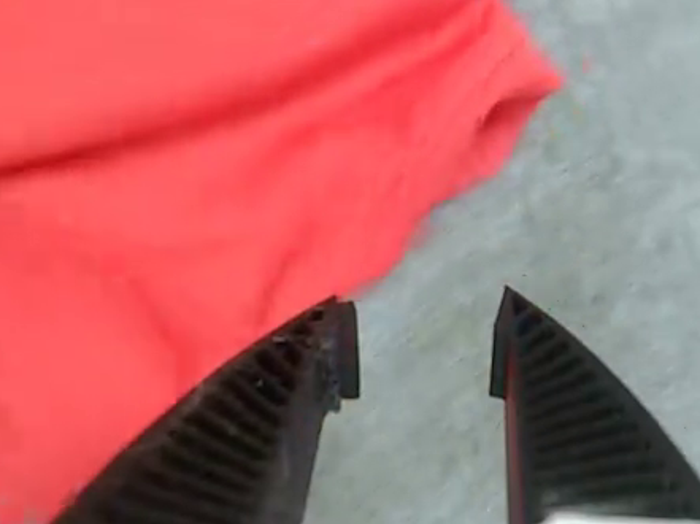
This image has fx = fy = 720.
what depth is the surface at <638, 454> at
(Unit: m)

0.092

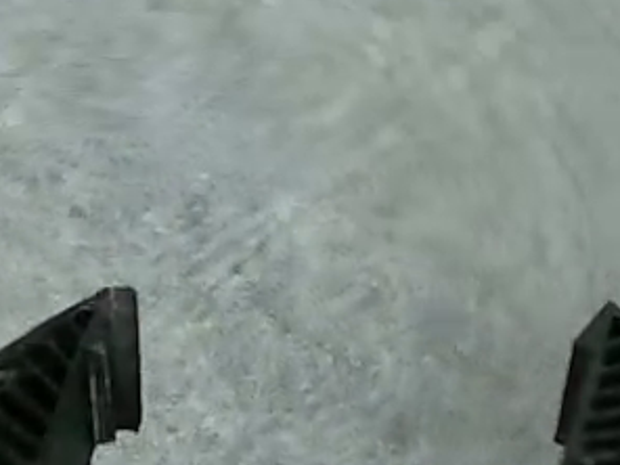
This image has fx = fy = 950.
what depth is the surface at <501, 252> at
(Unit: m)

0.293

